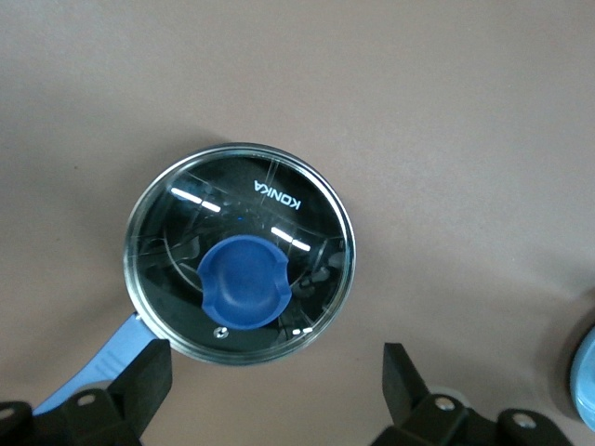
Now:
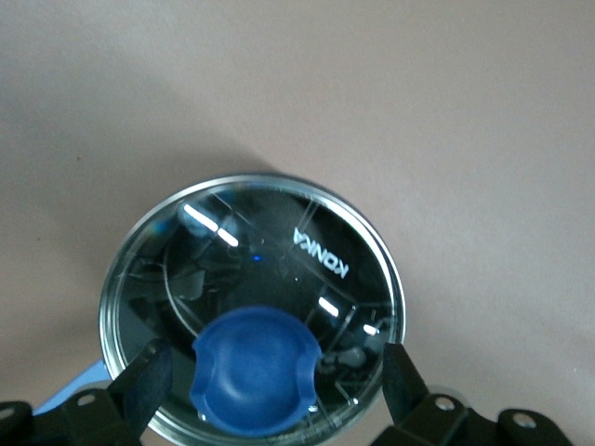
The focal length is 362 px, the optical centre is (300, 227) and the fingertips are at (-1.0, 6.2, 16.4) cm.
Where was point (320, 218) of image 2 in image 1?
[281, 176]
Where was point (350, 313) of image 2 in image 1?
[321, 247]
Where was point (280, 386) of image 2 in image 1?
[265, 291]
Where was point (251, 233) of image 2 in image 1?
[229, 199]
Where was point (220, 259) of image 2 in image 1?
[209, 225]
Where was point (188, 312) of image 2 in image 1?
[191, 270]
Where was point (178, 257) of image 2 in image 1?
[176, 231]
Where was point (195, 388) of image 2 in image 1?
[206, 302]
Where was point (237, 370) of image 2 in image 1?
[233, 285]
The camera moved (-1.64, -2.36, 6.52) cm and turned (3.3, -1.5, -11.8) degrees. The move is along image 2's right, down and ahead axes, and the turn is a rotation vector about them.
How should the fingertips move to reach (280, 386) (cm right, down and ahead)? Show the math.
Match in image 1: (265, 291)
Lens distortion: small
With the camera's turn undone = (265, 291) rotated by (-3.3, 1.5, 11.8) degrees = (260, 305)
Disparity in y = 305 - 386 = -81 px
Pixels from centre = 305 - 227 = 78 px
Depth = (focal length * move down - pixels from centre * move ahead) / disparity = (362 * (-2.36) - 78 * 6.52) / (-81) = (-854.32 - 508.56) / (-81) = -1362.88 / (-81) = 16.8 cm
Right of the camera = (x - centre x) * depth / focal length = (280 - 300) * 16.8 / 362 = -0.9 cm
Down from the camera = (y - centre y) * depth / focal length = (386 - 227) * 16.8 / 362 = 7.4 cm
Offset = (right, down, depth) - fingertips = (-0.9, 7.4, 16.8) - (-1.0, 6.2, 16.4) = (0.1, 1.2, 0.4) cm
If I closed now, would that point be between the fingertips? maybe
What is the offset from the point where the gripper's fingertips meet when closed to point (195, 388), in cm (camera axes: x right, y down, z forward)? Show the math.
Match in image 1: (206, 302)
Lens distortion: small
With the camera's turn undone = (206, 302) rotated by (-3.3, 1.5, 11.8) degrees = (199, 303)
Disparity in y = 303 - 388 = -85 px
Pixels from centre = 303 - 227 = 76 px
Depth = (focal length * move down - pixels from centre * move ahead) / disparity = (362 * (-2.36) - 76 * 6.52) / (-85) = (-854.32 - 495.52) / (-85) = -1349.84 / (-85) = 15.9 cm
Right of the camera = (x - centre x) * depth / focal length = (195 - 300) * 15.9 / 362 = -4.6 cm
Down from the camera = (y - centre y) * depth / focal length = (388 - 227) * 15.9 / 362 = 7.1 cm
Offset = (right, down, depth) - fingertips = (-4.6, 7.1, 15.9) - (-1.0, 6.2, 16.4) = (-3.6, 0.9, -0.5) cm
If I closed now, would that point be between the fingertips? maybe
